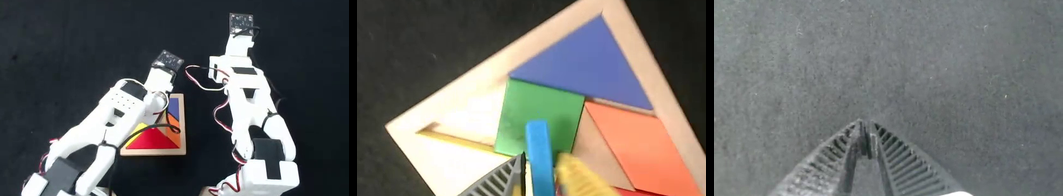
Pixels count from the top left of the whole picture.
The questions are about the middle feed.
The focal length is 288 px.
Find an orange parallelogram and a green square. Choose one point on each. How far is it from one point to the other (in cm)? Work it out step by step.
Orange parallelogram: at (642, 154), depth ≈ 13.5 cm
Green square: at (535, 101), depth ≈ 13.0 cm
Gap across the image ≈ 5.6 cm
Depth gap = 13.5 − 13.0 = 0.5 cm
Total distance = √(gap across the image² + depth gap²) = √(5.6² + 0.5²) = 5.6 cm
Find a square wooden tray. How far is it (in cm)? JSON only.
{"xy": [643, 66], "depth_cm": 12.8}
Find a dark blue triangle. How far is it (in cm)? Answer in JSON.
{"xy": [589, 66], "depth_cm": 12.8}
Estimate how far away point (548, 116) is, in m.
0.13
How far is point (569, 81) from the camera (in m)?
0.13
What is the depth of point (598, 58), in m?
0.13
